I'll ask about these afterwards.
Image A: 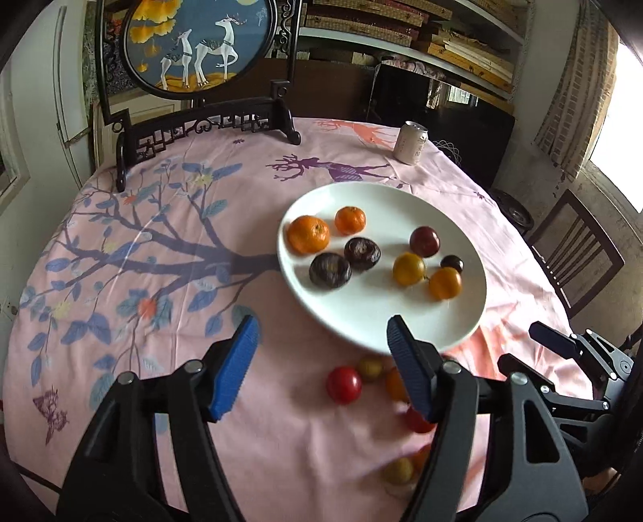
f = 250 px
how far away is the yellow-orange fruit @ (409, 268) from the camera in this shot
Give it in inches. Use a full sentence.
From the look of it, the yellow-orange fruit @ (409, 268) is 9.8 inches from the camera.

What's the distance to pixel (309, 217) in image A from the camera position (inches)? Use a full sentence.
Pixel (309, 217) in image A is at a depth of 10.3 inches.

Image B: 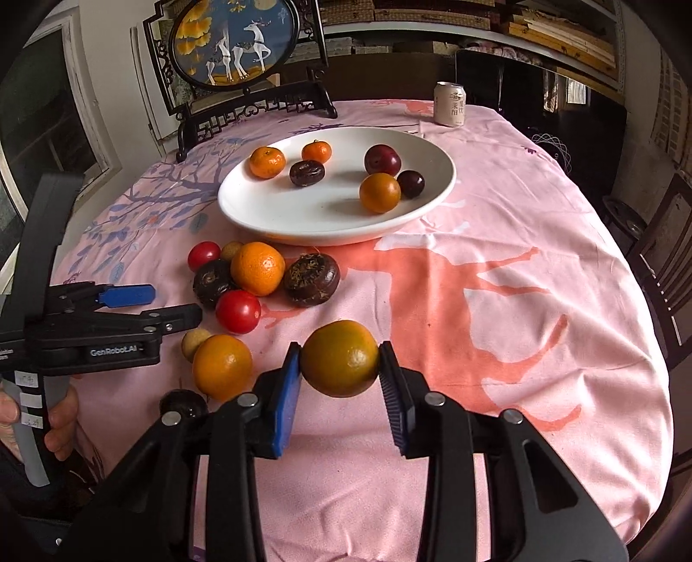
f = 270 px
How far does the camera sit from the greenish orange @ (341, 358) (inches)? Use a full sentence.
From the viewpoint of this photo, the greenish orange @ (341, 358) is 4.1 inches away.

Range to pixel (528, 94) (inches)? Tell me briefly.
Measured from the camera, pixel (528, 94) is 60.5 inches away.

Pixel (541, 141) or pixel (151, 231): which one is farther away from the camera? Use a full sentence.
Between pixel (151, 231) and pixel (541, 141), the one that lies farther from the camera is pixel (541, 141).

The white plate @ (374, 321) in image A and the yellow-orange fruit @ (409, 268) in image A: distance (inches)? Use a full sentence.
The actual distance between the white plate @ (374, 321) in image A and the yellow-orange fruit @ (409, 268) in image A is close to 2.7 inches.

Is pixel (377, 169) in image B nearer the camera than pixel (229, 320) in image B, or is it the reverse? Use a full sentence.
Between pixel (377, 169) in image B and pixel (229, 320) in image B, the one more in the foreground is pixel (229, 320) in image B.

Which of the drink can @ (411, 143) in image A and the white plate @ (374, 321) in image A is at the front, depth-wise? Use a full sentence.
Comparing the drink can @ (411, 143) in image A with the white plate @ (374, 321) in image A, the nearer to the camera is the white plate.

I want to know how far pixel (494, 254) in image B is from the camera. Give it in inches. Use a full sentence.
The estimated depth of pixel (494, 254) in image B from the camera is 7.7 inches.

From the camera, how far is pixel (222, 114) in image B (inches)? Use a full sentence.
The image puts pixel (222, 114) in image B at a depth of 19.9 inches.

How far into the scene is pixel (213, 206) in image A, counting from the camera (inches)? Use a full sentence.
Looking through the camera, pixel (213, 206) in image A is about 12.6 inches away.

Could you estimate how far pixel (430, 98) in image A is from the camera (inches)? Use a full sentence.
The distance between the lens and pixel (430, 98) in image A is 38.4 inches.

